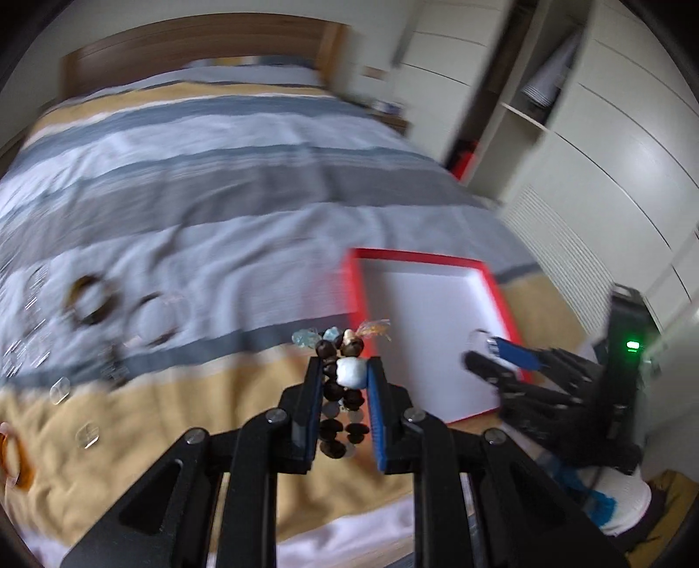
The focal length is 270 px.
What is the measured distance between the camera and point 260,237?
330mm

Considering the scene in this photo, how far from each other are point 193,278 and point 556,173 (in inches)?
51.55

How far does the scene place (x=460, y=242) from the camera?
1.428ft

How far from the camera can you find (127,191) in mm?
333

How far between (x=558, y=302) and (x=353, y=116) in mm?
884

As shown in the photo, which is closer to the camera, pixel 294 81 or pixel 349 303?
pixel 349 303

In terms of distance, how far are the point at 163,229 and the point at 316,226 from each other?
0.220 meters

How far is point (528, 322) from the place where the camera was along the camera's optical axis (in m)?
0.360

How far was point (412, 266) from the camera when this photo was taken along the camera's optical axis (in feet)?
1.165

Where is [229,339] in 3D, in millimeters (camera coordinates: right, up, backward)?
(-111, -43, -238)

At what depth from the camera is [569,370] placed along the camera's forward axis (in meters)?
0.161

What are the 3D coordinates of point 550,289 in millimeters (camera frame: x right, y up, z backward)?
(425, 10, -438)

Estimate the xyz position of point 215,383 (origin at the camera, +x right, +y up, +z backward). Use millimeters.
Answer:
(-116, -79, -208)

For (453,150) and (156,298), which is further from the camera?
(453,150)

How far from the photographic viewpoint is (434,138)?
139.9 cm

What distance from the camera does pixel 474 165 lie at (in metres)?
1.285

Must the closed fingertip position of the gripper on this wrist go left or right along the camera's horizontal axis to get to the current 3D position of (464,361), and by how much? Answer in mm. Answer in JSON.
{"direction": "right", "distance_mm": 100}

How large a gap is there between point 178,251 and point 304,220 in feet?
0.581

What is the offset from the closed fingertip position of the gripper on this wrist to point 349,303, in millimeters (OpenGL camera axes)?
(4, 24, -173)

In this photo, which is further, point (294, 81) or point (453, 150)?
point (453, 150)

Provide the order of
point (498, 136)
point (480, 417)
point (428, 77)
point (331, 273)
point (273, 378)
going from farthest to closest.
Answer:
1. point (428, 77)
2. point (498, 136)
3. point (331, 273)
4. point (480, 417)
5. point (273, 378)

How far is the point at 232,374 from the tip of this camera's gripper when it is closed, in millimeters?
137

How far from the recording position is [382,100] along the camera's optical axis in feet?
5.126

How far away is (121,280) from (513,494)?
37.6cm

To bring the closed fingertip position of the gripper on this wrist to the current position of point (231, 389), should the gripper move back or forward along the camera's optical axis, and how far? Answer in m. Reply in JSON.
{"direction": "forward", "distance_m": 0.079}

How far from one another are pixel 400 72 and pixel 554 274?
1.713 metres

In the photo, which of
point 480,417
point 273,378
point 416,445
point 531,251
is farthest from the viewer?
point 531,251
